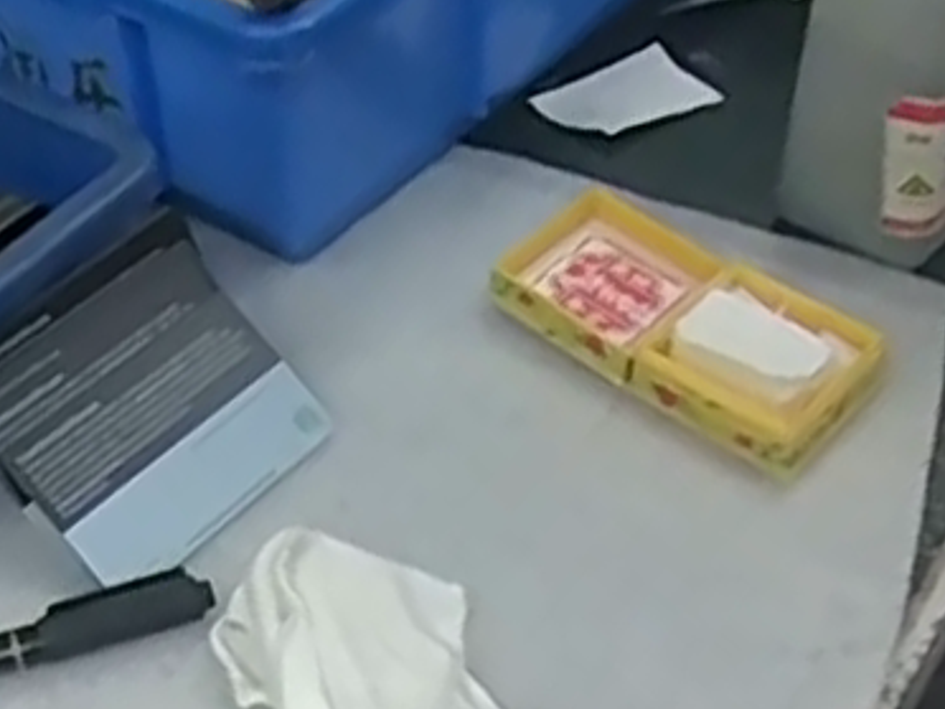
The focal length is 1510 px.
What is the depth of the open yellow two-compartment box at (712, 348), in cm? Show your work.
Edge pixels: (519, 242), (853, 416)
Physical size ≈ 11.5 cm
Size in pixels = √((853 − 519)² + (416 − 242)²) = 377 px
Distance from the camera = focal length × physical size ÷ size in pixels = 1510 × 11.5 ÷ 377 = 46.1 cm
